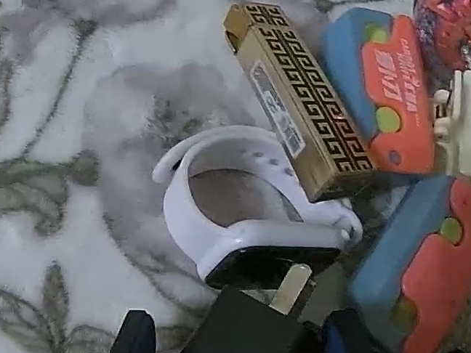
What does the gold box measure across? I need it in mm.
Somewhere near 24 mm.
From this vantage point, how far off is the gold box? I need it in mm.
Around 128 mm.
